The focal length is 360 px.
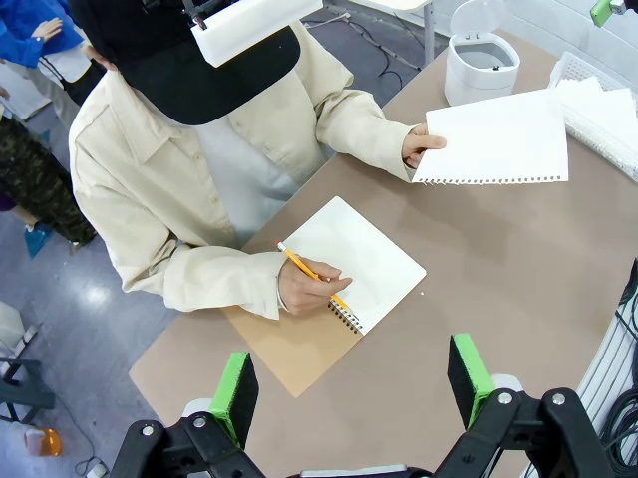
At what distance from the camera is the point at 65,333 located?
62.05 inches

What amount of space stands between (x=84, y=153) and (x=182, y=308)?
284 mm

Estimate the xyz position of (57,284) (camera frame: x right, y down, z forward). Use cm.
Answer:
(-152.4, 23.3, 170.9)

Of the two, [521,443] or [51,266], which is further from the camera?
[51,266]

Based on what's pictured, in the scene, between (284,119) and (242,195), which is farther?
(242,195)

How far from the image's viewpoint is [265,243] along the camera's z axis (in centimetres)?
61.6

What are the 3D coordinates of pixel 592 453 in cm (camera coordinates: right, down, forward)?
(7.4, 5.6, 6.4)

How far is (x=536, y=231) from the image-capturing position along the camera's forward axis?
1.779 feet

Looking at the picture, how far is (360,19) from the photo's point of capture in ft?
7.459

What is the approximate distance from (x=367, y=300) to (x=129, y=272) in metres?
0.386

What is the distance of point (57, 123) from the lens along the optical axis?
2351mm

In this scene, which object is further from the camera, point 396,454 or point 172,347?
point 172,347

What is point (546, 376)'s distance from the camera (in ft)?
1.470

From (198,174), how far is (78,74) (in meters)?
1.261

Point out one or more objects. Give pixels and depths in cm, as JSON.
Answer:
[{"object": "paper", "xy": [495, 139], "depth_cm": 42.3}, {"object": "notebook", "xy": [371, 256], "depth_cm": 57.5}]

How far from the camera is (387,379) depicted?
49.4 centimetres

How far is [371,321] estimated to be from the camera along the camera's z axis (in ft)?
1.746

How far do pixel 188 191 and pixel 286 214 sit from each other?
17.7cm
